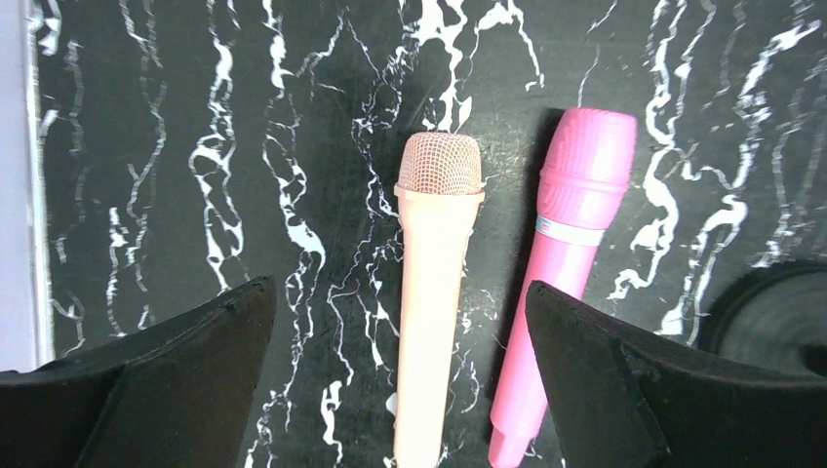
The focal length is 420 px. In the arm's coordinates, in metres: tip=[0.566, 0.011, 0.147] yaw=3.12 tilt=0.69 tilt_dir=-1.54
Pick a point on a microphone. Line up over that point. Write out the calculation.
Microphone: pixel (587, 166)
Going straight down, the gripper lands at: (407, 240)
Error right in the image: about 0.092 m
Error up in the image: about 0.042 m
Image right, in the arm's axes = (cos(yaw), sin(yaw)) = (cos(3.12), sin(3.12)) = (-1.000, 0.022)
Image up, in the arm's axes = (-sin(yaw), cos(yaw)) = (-0.022, -1.000)
Move = error right * image right + error up * image up = 0.092 * (-1.000, 0.022) + 0.042 * (-0.022, -1.000) = (-0.093, -0.040) m
Target = tip + move = (0.566, 0.011) + (-0.093, -0.040) = (0.473, -0.029) m
Length of the move = sqrt((-0.093)^2 + (-0.040)^2) = 0.101 m
Lined up to begin with (within 0.02 m)? 0.101 >= 0.02, so no
